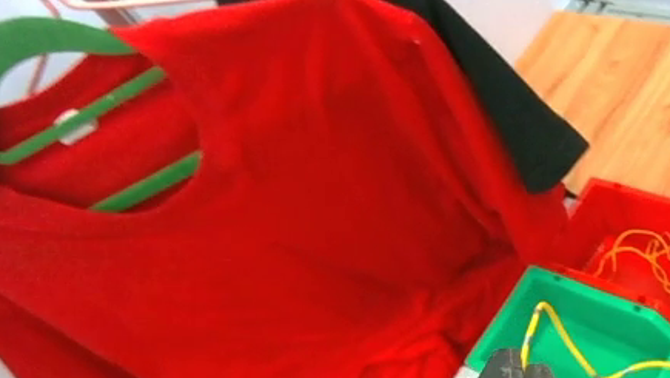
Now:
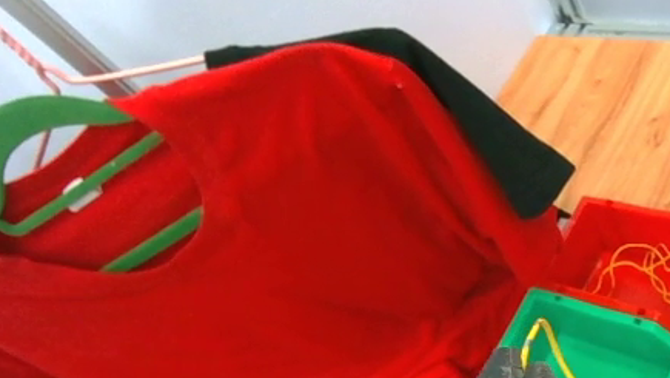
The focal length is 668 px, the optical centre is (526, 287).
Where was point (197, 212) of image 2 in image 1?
[195, 156]
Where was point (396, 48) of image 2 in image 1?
[416, 2]
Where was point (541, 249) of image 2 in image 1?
[545, 227]
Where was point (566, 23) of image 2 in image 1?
[586, 1]
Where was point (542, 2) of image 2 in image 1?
out of view
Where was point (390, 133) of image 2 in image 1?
[402, 91]
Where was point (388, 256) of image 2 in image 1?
[389, 221]
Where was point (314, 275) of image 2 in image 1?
[311, 233]
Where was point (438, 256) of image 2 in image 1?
[439, 225]
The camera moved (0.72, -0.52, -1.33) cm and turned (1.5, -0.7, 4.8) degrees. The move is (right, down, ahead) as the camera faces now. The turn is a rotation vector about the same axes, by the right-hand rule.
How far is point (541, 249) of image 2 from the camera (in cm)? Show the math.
Match in image 1: (545, 227)
Lens distortion: small
With the camera's turn undone = (545, 227) rotated by (-1.5, 0.7, -4.8) degrees = (549, 243)
Shift in x = 549 - 541 = 8 px, too small to triangulate
Depth ≈ 57.6 cm
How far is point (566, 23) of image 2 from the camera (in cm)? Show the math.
Match in image 1: (586, 1)
Lens distortion: small
With the camera's turn undone = (586, 1) rotated by (-1.5, 0.7, -4.8) degrees = (570, 17)
Shift in y = 17 - 23 = -6 px, too small to triangulate
Depth ≈ 106.5 cm
